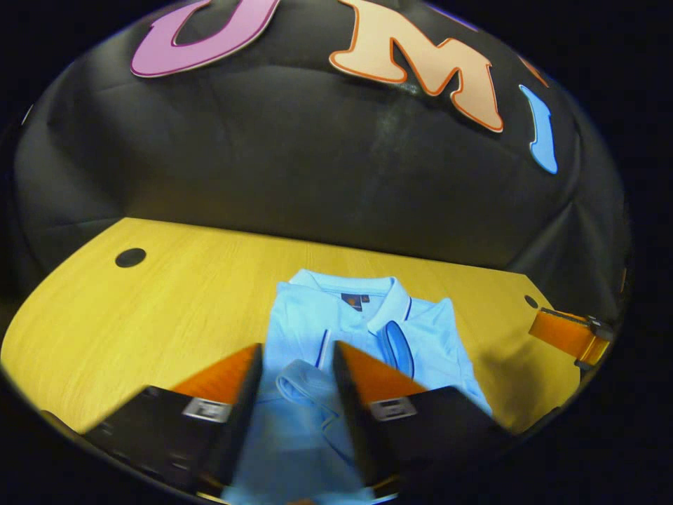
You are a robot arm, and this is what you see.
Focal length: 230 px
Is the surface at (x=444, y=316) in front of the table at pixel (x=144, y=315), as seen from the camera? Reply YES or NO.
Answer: NO
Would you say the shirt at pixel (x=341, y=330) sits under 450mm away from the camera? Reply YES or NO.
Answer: YES
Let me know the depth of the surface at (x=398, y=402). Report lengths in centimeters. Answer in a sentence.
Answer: Seen from the camera, the surface at (x=398, y=402) lies at a depth of 6.8cm.
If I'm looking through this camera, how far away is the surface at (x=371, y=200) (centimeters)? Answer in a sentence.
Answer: In camera coordinates, the surface at (x=371, y=200) has a depth of 35.0cm.
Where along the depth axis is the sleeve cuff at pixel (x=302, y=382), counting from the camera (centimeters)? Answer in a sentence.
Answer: In camera coordinates, the sleeve cuff at pixel (x=302, y=382) has a depth of 14.9cm.
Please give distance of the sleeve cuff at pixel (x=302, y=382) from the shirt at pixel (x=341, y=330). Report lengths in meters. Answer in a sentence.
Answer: The direct distance between the sleeve cuff at pixel (x=302, y=382) and the shirt at pixel (x=341, y=330) works out to 0.082m.
